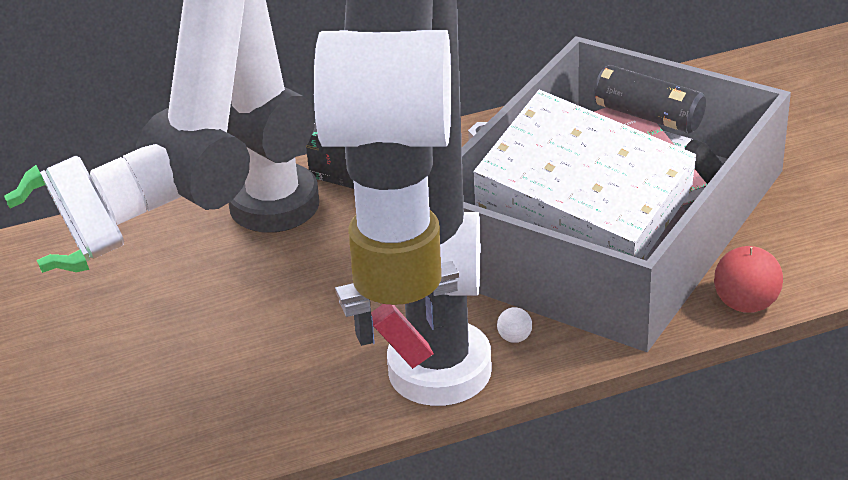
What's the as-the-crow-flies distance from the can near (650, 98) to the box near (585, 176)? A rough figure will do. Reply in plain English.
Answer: It comes to 0.2 meters.
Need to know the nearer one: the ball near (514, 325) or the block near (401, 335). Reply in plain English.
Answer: The block is in front.
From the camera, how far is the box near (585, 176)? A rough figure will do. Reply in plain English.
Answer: The depth is 1.8 meters.
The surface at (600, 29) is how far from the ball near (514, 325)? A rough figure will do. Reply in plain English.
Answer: roughly 2.3 meters
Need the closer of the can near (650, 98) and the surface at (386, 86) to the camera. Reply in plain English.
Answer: Going with the surface at (386, 86).
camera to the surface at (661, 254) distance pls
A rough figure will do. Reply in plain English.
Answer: Looks like 1.7 meters.
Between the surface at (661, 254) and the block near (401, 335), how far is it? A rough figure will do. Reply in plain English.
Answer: About 0.5 meters, straight-line.
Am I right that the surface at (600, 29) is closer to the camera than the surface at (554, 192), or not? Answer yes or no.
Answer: No
